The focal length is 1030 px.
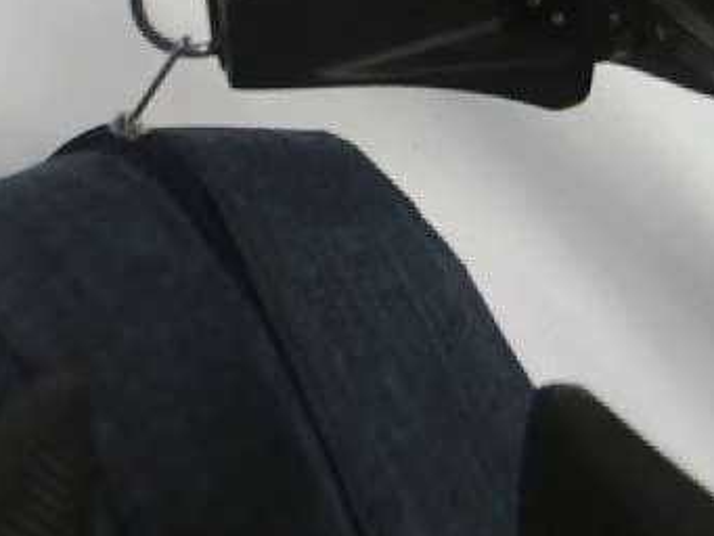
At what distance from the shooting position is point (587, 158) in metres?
0.527

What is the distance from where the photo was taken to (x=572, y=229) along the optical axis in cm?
49.9

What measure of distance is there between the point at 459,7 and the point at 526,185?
31.2cm

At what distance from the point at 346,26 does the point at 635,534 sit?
4.99 inches

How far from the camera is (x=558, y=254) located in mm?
487

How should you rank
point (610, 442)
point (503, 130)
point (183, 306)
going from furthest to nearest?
point (503, 130) → point (183, 306) → point (610, 442)

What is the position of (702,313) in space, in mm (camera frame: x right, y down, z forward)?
(162, 20, 504)

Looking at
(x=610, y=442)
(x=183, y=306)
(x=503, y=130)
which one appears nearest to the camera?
(x=610, y=442)

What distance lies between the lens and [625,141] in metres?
0.544

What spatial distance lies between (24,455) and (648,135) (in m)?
0.503

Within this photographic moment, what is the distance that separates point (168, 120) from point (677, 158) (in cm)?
27.6

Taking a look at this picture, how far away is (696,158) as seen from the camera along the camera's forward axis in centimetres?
55.9

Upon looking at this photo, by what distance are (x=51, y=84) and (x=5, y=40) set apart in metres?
0.028

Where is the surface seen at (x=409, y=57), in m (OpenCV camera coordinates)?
(0.011, -0.042, 0.203)

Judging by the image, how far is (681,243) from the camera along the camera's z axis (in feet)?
1.714

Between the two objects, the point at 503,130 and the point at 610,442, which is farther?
the point at 503,130

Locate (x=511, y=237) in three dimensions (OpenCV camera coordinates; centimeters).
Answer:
(7.1, -1.4, 48.2)

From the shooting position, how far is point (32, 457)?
9.5cm

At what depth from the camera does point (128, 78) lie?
442 mm

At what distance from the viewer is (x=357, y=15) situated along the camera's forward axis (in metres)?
0.195

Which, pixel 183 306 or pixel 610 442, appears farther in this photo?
pixel 183 306

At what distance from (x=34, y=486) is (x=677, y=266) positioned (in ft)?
1.498
